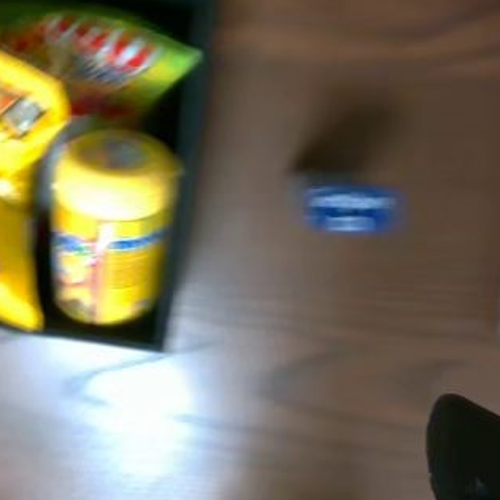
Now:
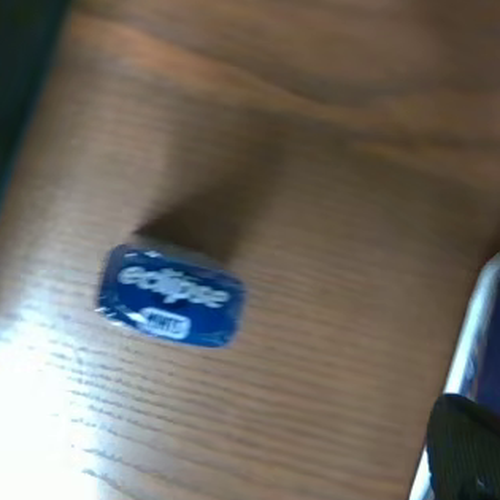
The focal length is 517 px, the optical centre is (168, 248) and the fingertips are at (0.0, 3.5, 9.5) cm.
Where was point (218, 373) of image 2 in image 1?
[379, 247]
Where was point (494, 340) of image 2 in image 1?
out of view
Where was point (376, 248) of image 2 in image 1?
[467, 139]
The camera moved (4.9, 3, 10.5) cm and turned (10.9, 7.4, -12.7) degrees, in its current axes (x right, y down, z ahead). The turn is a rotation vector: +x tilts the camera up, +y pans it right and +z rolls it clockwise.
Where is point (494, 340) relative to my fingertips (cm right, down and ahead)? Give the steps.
Same point in image 1: out of view, so can't triangulate
Depth ≈ 20.4 cm
Right of the camera ≈ 13.0 cm
Down from the camera ≈ 3.7 cm
From the fingertips = (right, down, depth) - fingertips = (13.0, 3.7, 20.4) - (0.0, 3.5, 9.5) = (13.0, 0.2, 10.9) cm
Would the fingertips close on that exact spot? no
